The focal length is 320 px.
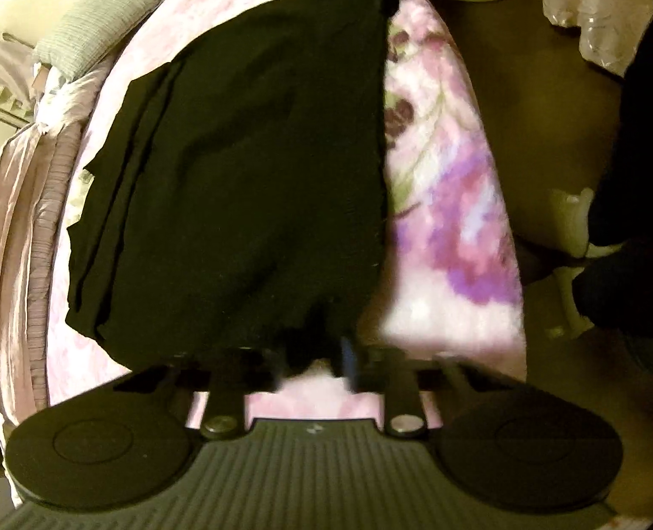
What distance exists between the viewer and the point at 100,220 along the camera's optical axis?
0.35 metres

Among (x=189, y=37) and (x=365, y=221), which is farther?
(x=189, y=37)

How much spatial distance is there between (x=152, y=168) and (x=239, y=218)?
0.595 feet

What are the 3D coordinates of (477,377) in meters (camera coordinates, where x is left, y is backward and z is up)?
(-0.044, -0.081, -0.033)

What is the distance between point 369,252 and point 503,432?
0.382 ft

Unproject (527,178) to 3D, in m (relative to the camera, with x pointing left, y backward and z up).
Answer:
(-0.454, -0.590, 0.190)

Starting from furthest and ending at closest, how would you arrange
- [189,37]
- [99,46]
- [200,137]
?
1. [99,46]
2. [189,37]
3. [200,137]

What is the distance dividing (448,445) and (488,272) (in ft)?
0.34

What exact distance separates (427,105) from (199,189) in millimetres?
183

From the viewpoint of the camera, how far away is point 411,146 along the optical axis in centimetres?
16.9

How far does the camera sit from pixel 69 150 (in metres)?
0.57

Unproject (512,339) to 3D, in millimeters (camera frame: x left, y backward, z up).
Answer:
(-86, -125, -35)

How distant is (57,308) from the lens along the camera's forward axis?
45.0 cm

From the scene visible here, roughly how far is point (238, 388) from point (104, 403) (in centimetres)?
3.7

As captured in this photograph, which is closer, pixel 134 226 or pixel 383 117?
pixel 383 117

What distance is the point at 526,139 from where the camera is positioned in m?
0.60

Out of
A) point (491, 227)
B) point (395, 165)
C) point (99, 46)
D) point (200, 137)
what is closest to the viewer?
point (491, 227)

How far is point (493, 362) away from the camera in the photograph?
12.7 cm

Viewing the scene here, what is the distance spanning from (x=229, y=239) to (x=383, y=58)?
0.555ft

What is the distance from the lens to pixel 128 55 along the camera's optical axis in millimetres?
598

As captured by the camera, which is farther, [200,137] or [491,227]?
[200,137]

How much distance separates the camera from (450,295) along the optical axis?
0.475 ft

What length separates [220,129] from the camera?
24.2cm
